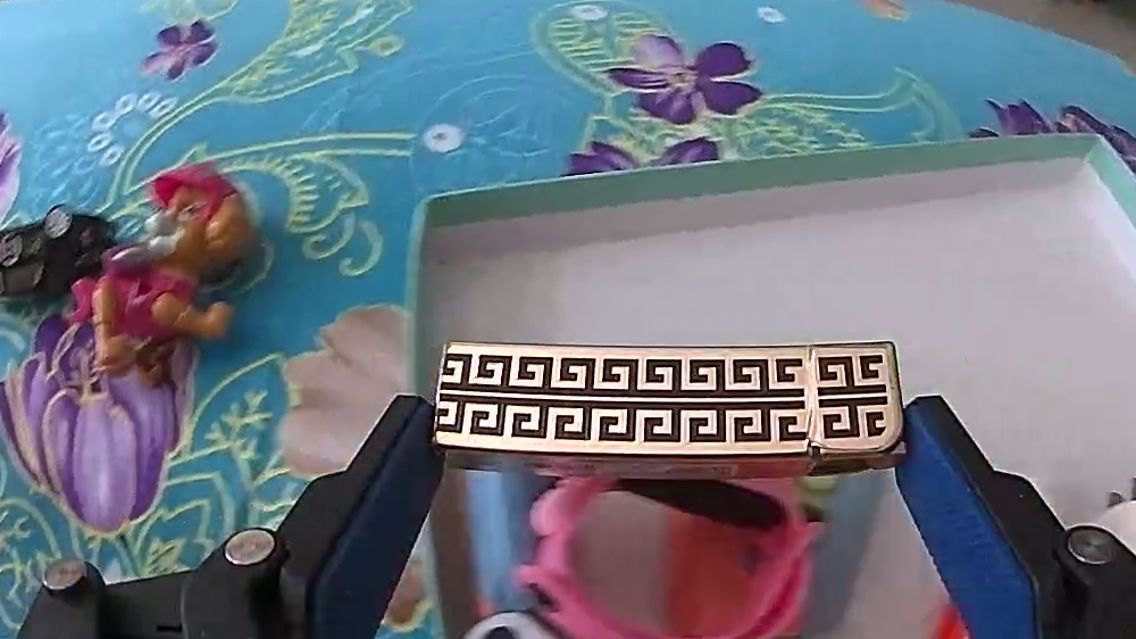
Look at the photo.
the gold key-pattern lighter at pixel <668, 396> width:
22mm
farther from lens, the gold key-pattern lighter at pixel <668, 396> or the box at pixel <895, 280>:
the box
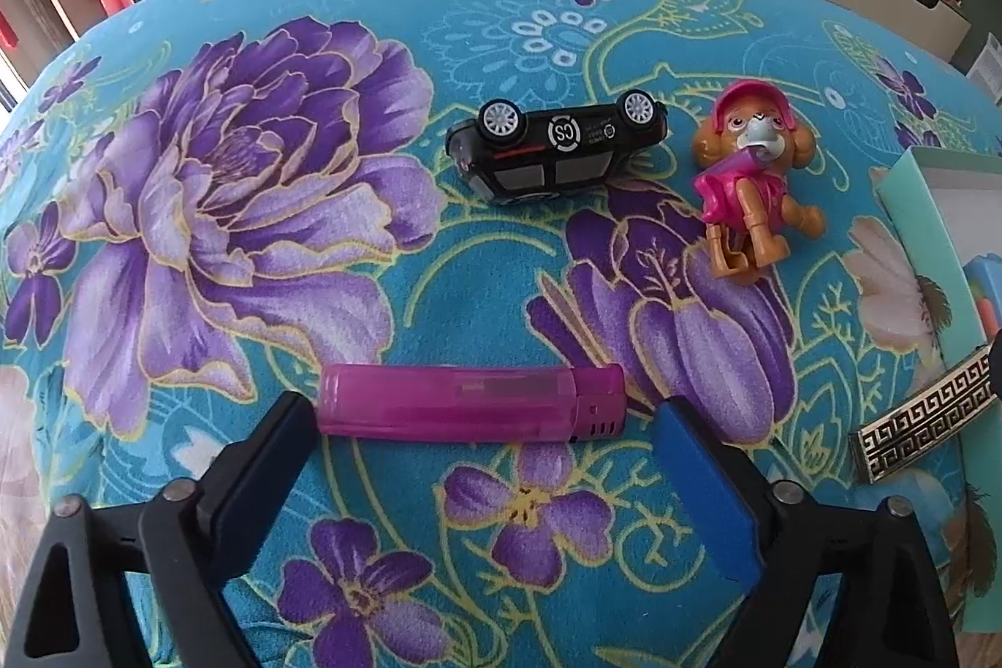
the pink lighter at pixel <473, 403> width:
20mm
